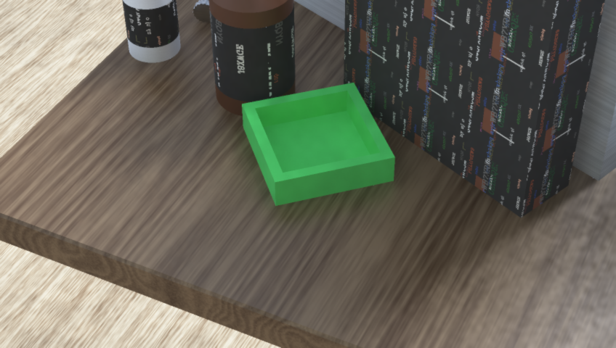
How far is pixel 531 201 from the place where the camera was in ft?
2.602

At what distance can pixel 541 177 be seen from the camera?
2.574 feet

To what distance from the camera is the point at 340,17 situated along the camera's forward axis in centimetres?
96.3

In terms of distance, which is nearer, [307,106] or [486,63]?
[486,63]

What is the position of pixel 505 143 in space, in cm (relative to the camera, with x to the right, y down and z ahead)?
(13.3, -2.1, 77.1)

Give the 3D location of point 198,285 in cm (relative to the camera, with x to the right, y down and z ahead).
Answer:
(-7.2, 7.3, 75.1)

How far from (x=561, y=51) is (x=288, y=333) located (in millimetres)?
248

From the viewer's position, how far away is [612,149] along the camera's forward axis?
81.3 cm

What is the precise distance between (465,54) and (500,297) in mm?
162

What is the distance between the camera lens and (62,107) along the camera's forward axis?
892 millimetres

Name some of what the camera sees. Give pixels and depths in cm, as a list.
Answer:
- tray [317, 143]: 85.2 cm

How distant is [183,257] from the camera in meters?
0.770

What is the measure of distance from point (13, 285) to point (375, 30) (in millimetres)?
1334

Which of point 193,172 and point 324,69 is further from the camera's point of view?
point 324,69

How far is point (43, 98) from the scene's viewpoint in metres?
2.395

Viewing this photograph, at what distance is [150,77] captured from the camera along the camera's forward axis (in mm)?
919

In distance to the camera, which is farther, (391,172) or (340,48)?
(340,48)

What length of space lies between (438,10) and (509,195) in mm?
138
